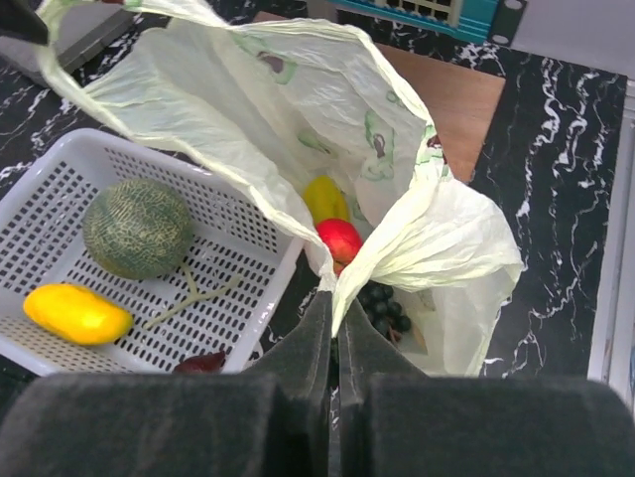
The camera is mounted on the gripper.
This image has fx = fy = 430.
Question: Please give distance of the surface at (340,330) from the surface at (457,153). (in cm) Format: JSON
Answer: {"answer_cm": 55.8}

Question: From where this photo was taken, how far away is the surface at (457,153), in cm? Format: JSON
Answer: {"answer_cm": 60.9}

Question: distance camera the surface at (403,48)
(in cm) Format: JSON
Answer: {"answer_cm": 71.8}

